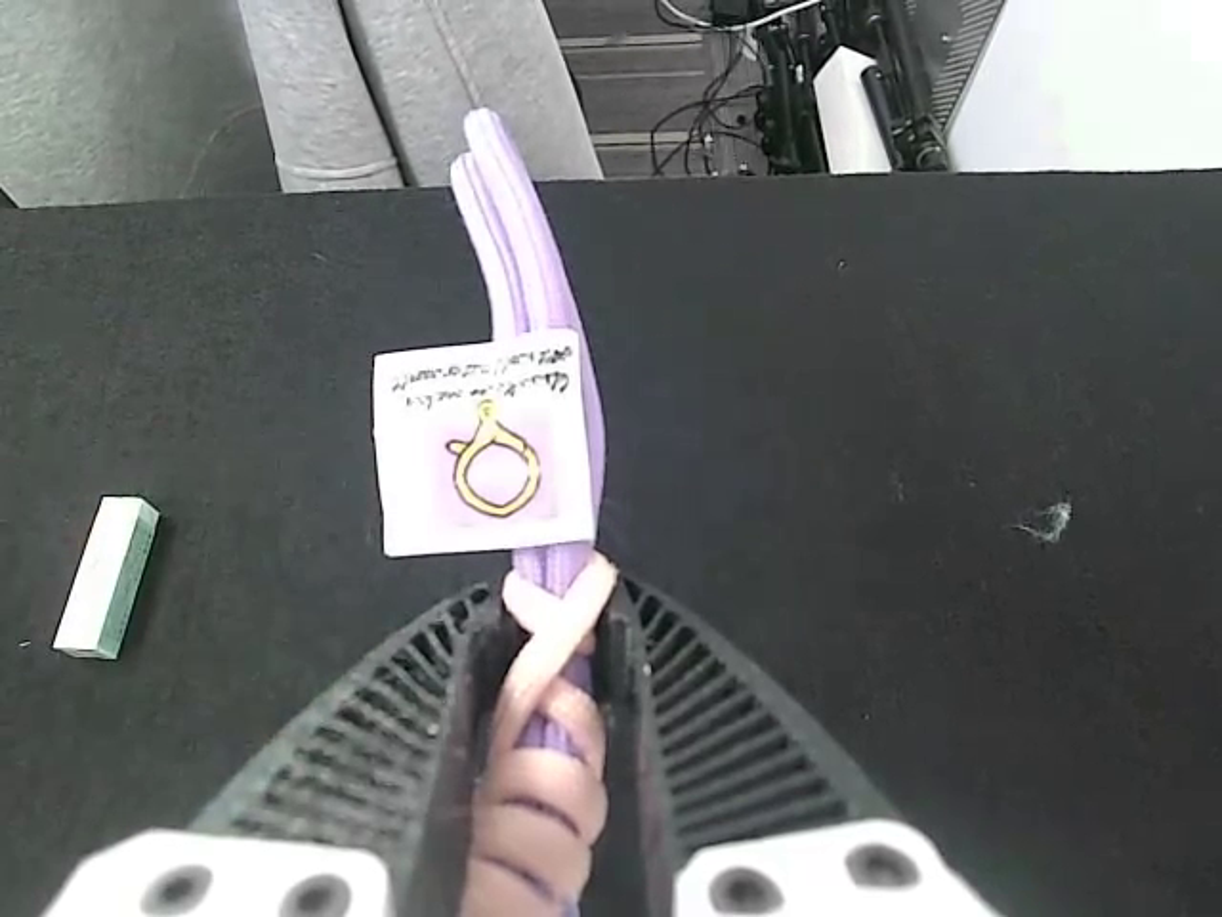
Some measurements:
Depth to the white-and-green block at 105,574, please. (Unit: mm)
roughly 333 mm
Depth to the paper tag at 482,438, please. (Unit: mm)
roughly 131 mm
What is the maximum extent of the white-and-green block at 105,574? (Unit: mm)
roughly 63 mm
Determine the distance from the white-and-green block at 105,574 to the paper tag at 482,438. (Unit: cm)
roughly 27.0 cm
